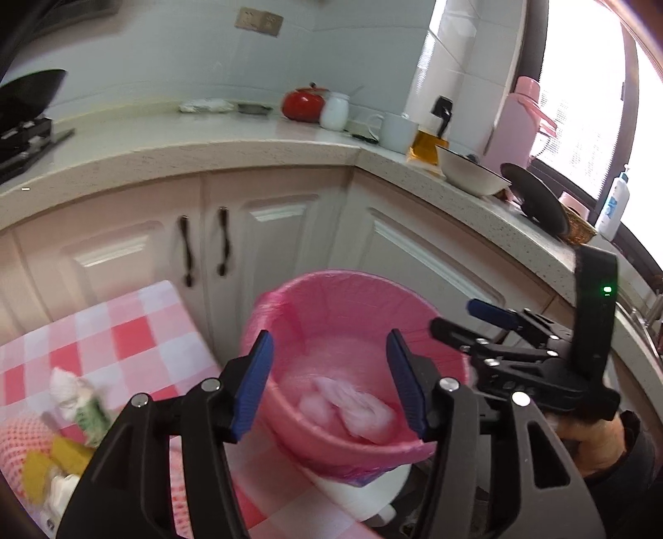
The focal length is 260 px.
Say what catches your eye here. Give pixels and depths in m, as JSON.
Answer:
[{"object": "dark plate", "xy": [535, 199], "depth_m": 0.401}, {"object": "pink flask", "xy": [518, 120], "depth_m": 0.456}, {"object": "table", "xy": [137, 328], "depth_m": 0.249}]

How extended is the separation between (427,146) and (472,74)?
0.52 m

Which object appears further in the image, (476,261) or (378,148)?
(378,148)

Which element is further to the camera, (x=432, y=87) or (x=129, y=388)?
(x=432, y=87)

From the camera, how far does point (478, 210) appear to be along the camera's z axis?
315 millimetres

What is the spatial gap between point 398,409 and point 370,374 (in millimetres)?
74

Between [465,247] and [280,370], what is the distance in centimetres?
34.1

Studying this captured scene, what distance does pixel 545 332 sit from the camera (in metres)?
0.16

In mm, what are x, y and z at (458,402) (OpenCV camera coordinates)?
(40, 41, 65)

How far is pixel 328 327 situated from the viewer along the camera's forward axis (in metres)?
0.38

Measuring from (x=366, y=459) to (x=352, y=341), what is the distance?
0.24 m

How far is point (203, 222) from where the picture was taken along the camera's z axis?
34.0 cm

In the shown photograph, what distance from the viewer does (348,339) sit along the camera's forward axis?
395mm

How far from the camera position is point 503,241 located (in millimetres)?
299

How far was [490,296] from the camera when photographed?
14.25 inches

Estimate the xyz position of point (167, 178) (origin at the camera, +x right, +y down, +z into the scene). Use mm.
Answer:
(-204, -118, 258)

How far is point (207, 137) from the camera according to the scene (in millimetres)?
269

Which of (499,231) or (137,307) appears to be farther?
(499,231)
